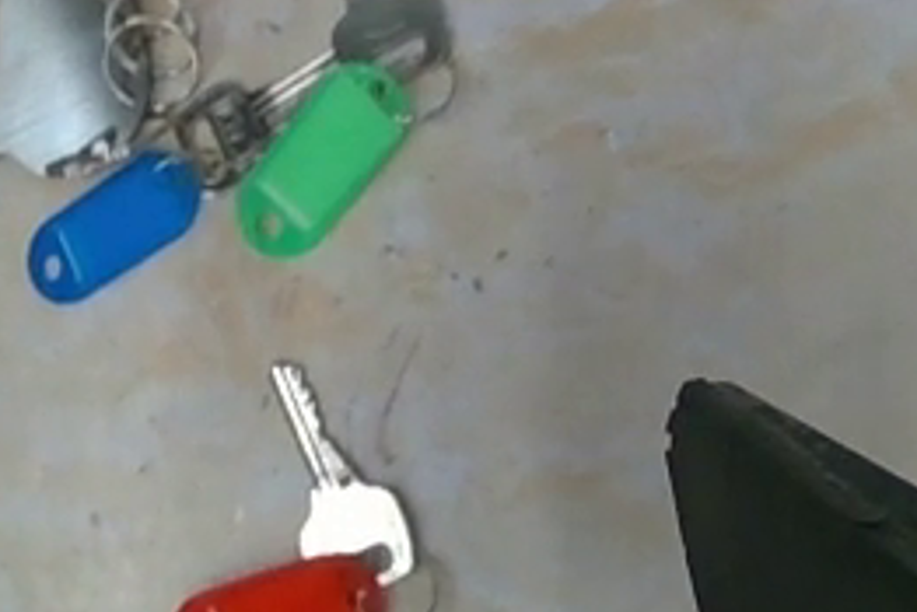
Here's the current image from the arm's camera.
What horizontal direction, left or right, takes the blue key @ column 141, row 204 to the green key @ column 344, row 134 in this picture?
right
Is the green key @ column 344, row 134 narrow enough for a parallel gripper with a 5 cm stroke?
yes
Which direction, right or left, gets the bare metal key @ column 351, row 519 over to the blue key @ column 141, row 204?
left
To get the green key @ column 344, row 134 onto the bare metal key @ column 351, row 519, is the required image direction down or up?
down
